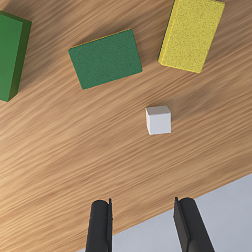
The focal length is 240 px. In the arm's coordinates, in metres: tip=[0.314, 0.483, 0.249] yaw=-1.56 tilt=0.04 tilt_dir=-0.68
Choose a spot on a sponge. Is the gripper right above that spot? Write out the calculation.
Sponge: pixel (106, 58)
Going straight down, the gripper lands at: (121, 77)
Error right in the image ≈ -0.025 m
Error up in the image ≈ 0.037 m
Image right, in the arm's axes = (cos(yaw), sin(yaw)) = (cos(-1.56), sin(-1.56)) = (0.011, -1.000)
Image up, in the arm's axes = (-sin(yaw), cos(yaw)) = (1.000, 0.011)
Move = error right · image right + error up · image up = -0.025 · (0.011, -1.000) + 0.037 · (1.000, 0.011) = (0.037, 0.025) m
New position = tip + move = (0.314, 0.483) + (0.037, 0.025) = (0.351, 0.508) m
Distance to move = √(0.037² + 0.025²) = 0.045 m
Lined up (within 0.02 m)? 0.045 ≥ 0.02, so no
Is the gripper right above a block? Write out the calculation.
Block: pixel (158, 119)
Going straight down, the gripper lands at: (121, 77)
Error right in the image ≈ 0.062 m
Error up in the image ≈ -0.070 m
Image right, in the arm's axes = (cos(yaw), sin(yaw)) = (cos(-1.56), sin(-1.56)) = (0.011, -1.000)
Image up, in the arm's axes = (-sin(yaw), cos(yaw)) = (1.000, 0.011)
Move = error right · image right + error up · image up = 0.062 · (0.011, -1.000) + (-0.070) · (1.000, 0.011) = (-0.069, -0.063) m
New position = tip + move = (0.314, 0.483) + (-0.069, -0.063) = (0.245, 0.420) m
Distance to move = √((-0.069)² + (-0.063)²) = 0.093 m
Lined up (within 0.02 m)? 0.093 ≥ 0.02, so no
